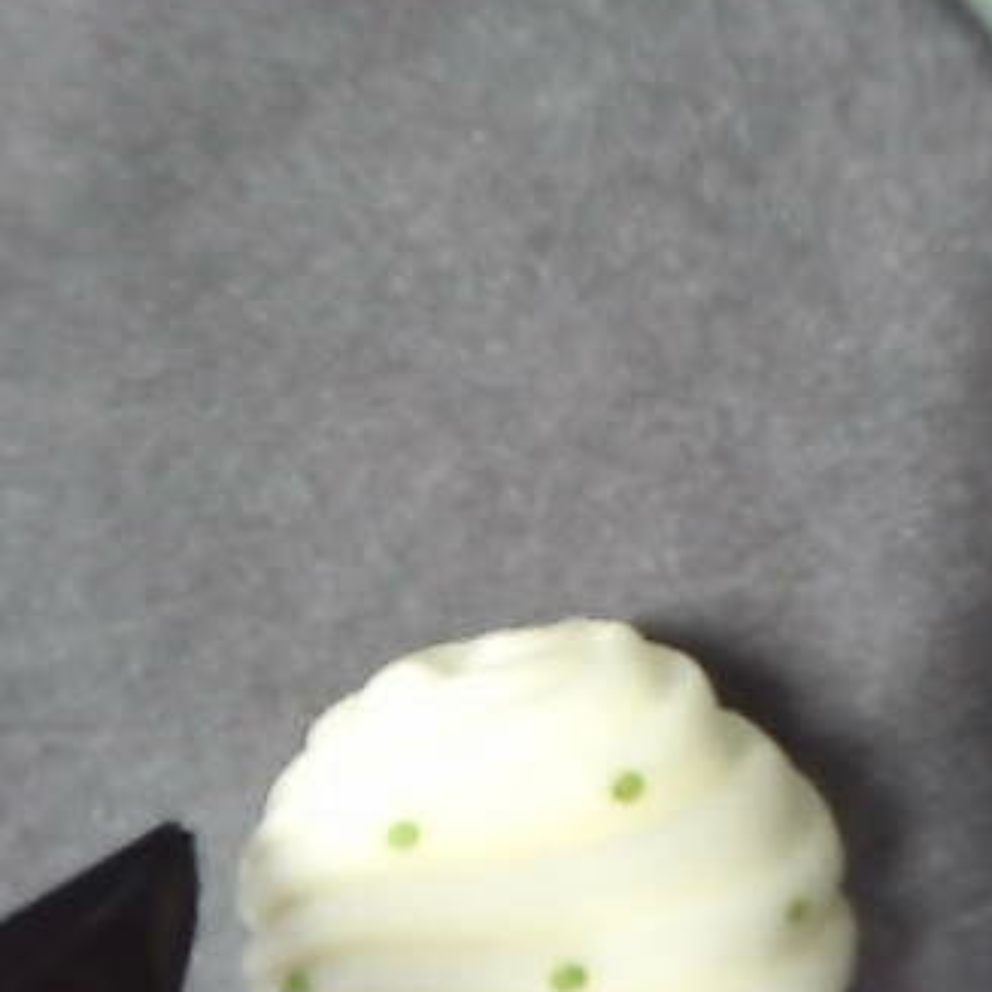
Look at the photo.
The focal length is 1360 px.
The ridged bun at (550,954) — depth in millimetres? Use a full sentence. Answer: The camera depth at the ridged bun at (550,954) is 113 mm.
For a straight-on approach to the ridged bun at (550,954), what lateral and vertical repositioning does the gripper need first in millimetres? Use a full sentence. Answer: You point straight at the ridged bun at (550,954) after moving 6 mm left and 1 mm down.
